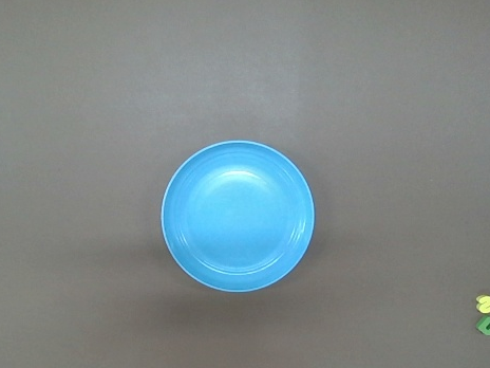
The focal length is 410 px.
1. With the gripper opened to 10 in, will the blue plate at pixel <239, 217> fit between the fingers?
Yep.
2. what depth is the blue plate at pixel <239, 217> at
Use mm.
Approx. 544 mm.
